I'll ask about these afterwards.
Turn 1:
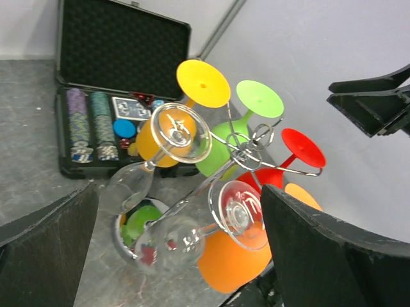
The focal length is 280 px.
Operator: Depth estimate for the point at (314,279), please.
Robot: It's roughly 3.6 in from the lens.
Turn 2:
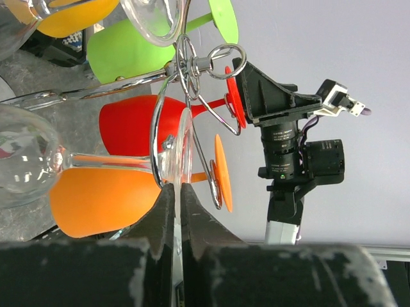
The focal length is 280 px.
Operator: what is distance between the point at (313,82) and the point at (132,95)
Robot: Looks like 18.8 in.
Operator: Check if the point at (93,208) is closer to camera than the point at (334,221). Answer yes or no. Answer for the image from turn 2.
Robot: yes
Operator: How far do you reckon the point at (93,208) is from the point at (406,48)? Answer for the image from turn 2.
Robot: About 30.3 in, straight-line.
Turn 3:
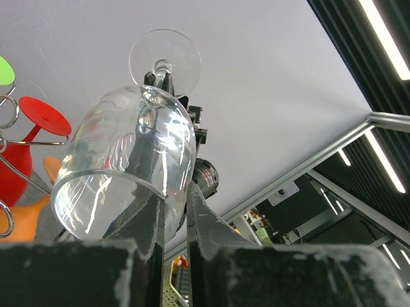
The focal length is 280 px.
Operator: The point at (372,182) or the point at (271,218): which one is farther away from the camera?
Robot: My answer is the point at (372,182).
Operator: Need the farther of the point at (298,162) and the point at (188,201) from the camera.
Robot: That would be the point at (298,162).
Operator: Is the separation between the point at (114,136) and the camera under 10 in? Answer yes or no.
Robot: yes
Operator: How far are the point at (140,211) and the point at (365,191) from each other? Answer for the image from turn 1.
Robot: Approximately 25.6 in.
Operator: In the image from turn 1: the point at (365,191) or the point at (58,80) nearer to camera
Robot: Should be the point at (58,80).
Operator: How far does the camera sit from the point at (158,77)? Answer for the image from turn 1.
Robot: It's 28.9 in away.
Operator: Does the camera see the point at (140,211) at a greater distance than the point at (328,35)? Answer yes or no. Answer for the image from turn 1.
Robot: no
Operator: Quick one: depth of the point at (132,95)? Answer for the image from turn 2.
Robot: The depth is 28.8 in.
